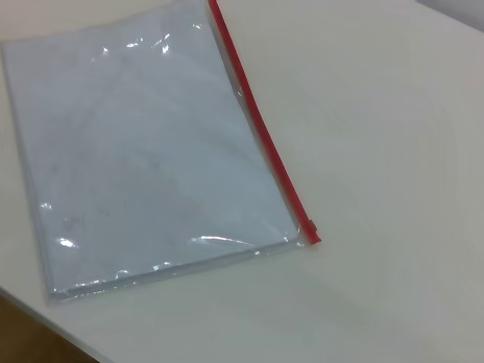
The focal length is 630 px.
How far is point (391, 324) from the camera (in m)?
0.528
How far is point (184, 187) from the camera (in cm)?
58.7
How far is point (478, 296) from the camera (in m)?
0.547
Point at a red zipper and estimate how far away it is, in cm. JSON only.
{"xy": [269, 146], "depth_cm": 61.9}
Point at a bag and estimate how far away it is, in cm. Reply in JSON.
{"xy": [144, 156], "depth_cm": 60.2}
